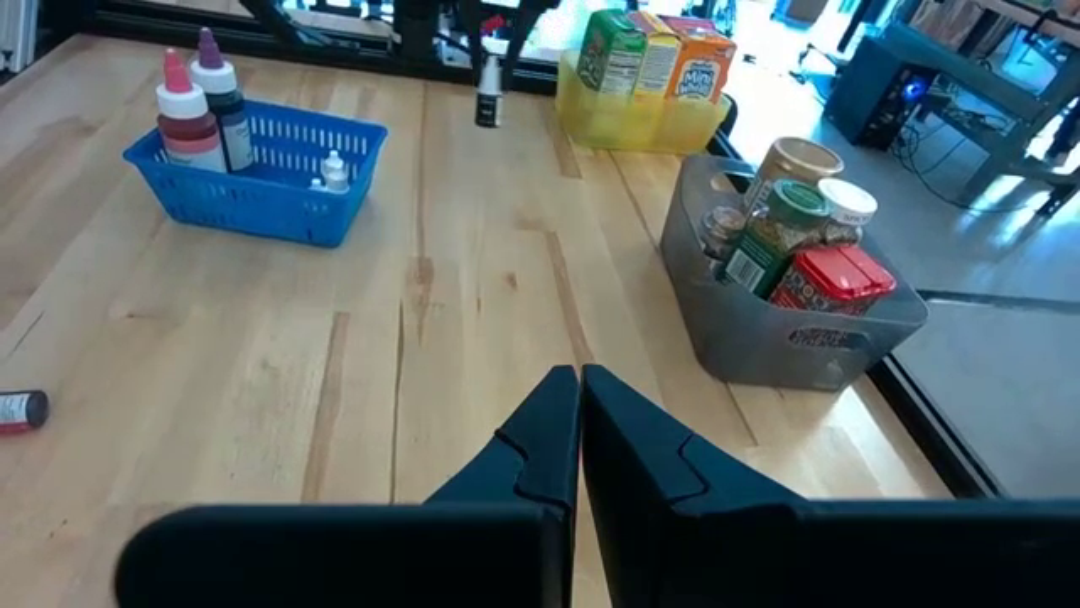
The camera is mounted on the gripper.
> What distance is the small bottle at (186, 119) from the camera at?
35.8 cm
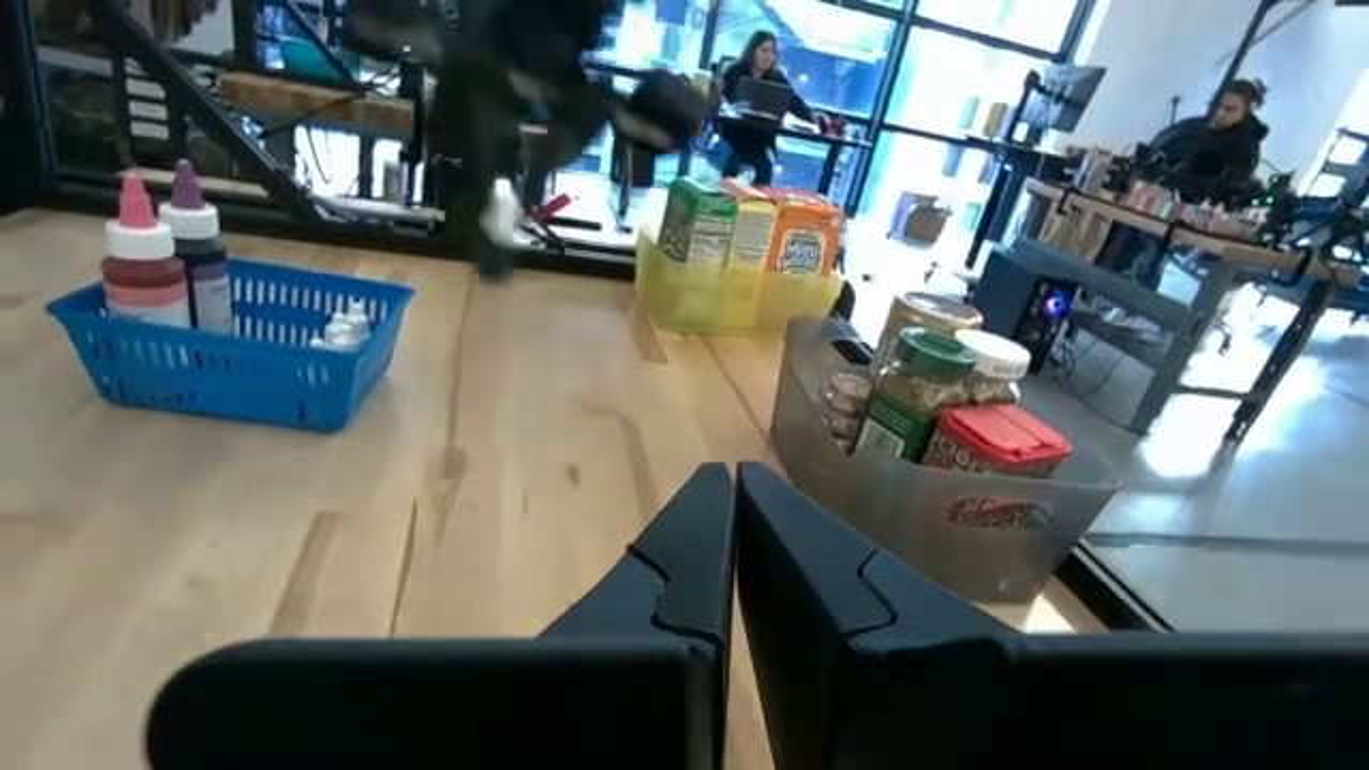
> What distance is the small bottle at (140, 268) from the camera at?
34.8 cm
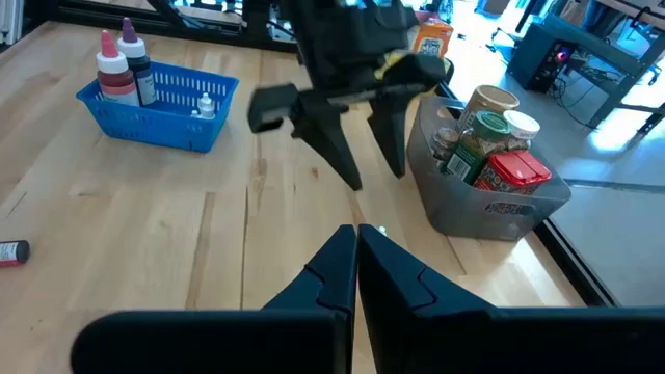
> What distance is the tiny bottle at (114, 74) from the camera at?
35.9 cm
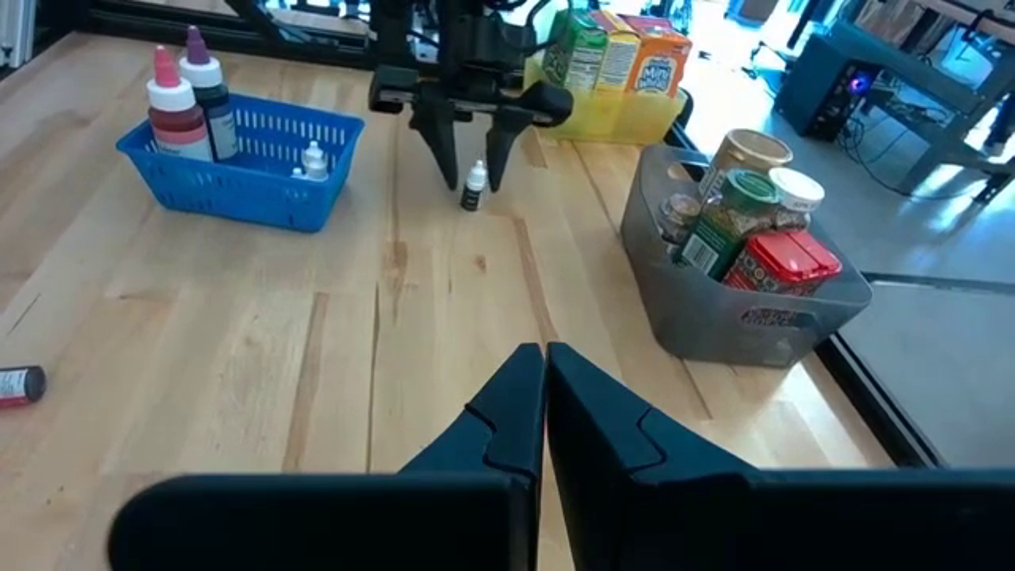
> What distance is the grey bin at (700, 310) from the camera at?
36.1 cm
